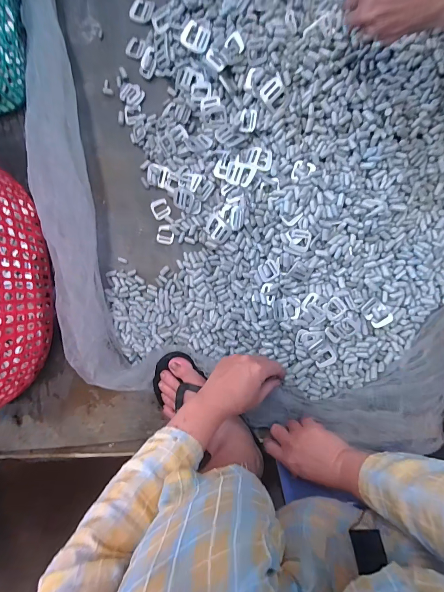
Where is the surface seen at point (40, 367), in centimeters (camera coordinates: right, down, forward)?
(-31.3, 12.4, 54.0)

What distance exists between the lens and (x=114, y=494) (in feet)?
1.027

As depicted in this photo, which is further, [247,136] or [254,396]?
[247,136]

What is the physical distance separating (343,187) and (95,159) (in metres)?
0.421

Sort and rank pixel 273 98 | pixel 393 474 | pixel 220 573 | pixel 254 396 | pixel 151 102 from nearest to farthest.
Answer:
1. pixel 220 573
2. pixel 393 474
3. pixel 254 396
4. pixel 273 98
5. pixel 151 102

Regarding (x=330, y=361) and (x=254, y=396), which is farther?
(x=330, y=361)

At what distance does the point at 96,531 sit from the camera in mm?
280

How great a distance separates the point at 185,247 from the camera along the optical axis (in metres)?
0.527

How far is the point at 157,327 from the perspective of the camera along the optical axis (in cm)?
52.0

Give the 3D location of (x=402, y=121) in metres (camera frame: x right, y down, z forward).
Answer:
(0.257, -0.249, 0.446)

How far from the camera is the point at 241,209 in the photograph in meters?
0.483

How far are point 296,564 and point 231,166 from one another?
0.466 m

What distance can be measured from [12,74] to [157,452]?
636 mm

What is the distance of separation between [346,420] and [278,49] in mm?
556

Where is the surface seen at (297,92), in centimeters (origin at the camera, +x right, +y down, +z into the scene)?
(11.1, -29.9, 45.9)

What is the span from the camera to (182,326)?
0.520 metres

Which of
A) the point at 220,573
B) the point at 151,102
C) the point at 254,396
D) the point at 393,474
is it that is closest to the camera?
the point at 220,573

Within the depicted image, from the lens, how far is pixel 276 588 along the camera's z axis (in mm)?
194

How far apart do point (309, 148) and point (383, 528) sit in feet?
1.665

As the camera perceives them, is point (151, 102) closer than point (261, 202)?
No

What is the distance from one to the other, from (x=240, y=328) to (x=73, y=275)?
0.871 feet

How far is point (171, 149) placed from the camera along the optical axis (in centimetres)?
50.8

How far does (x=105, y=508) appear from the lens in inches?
11.79
